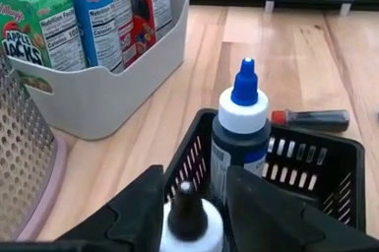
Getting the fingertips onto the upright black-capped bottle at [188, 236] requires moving 0.1 inches to the left, 1.0 inches down and 0.1 inches forward.
